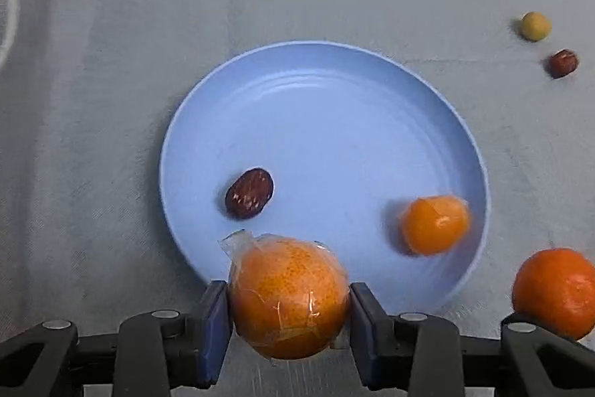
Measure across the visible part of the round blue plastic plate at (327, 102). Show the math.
Actual span ≈ 20.1 cm
Opposite edges: (163, 145), (489, 197)
Span in pixels = sqrt((489 - 163)^2 + (197 - 145)^2) = 330 px
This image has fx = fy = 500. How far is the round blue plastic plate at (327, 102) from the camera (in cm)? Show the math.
Depth = focal length * actual span / span in pixels = 500 * 20.1 / 330 = 30.5 cm
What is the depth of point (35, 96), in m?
0.29
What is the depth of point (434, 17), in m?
0.40
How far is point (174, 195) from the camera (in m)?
0.28
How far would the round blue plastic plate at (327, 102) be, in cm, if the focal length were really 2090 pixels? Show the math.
Depth = focal length * actual span / span in pixels = 2090 * 20.1 / 330 = 127.3 cm
